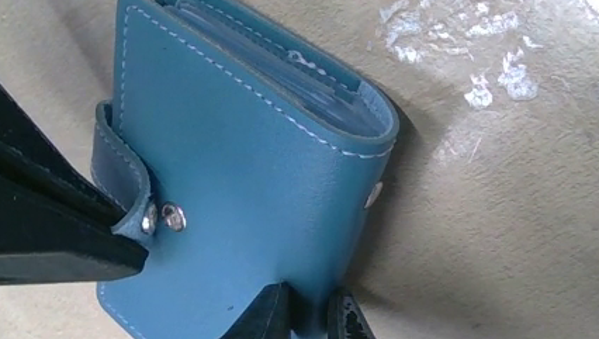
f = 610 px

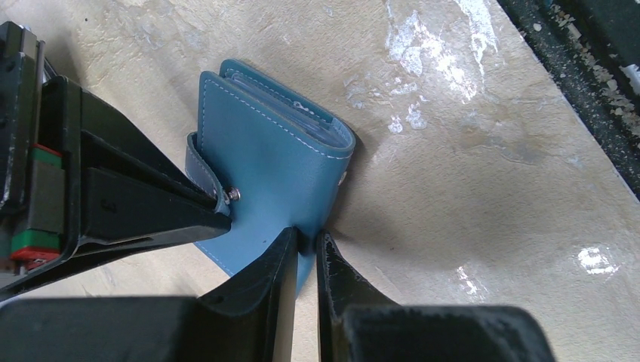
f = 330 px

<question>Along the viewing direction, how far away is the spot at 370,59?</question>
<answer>11.8 cm</answer>
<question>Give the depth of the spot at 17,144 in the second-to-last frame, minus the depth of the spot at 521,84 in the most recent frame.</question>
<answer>3.4 cm</answer>
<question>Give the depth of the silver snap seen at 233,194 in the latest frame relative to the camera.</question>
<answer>15.3 cm</answer>
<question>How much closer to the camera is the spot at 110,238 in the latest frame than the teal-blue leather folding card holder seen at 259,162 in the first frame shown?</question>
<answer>4.4 cm</answer>
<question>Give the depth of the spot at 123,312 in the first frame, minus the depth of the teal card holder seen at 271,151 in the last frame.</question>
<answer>5.3 cm</answer>
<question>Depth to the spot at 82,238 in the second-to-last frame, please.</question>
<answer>14.2 cm</answer>
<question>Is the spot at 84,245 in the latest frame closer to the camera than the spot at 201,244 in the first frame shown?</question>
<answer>yes</answer>
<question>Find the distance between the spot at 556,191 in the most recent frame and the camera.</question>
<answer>10.3 cm</answer>
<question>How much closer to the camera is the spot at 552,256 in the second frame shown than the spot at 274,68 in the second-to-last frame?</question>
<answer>2.7 cm</answer>
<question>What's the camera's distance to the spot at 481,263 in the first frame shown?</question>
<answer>12.9 cm</answer>
